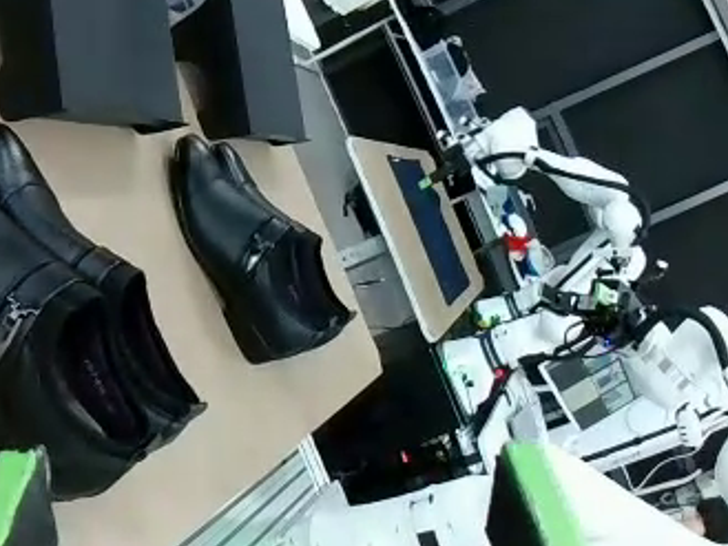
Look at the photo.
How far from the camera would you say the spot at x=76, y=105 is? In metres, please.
around 0.61 meters

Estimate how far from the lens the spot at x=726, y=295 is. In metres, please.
around 4.35 meters

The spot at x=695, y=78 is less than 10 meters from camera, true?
yes

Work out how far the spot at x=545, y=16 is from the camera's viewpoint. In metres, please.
around 4.47 meters

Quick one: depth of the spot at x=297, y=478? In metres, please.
around 1.15 meters

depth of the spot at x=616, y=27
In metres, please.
around 4.35 meters

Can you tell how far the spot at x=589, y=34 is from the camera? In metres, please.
around 4.41 meters

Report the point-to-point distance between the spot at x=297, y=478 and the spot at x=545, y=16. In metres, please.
around 3.96 meters

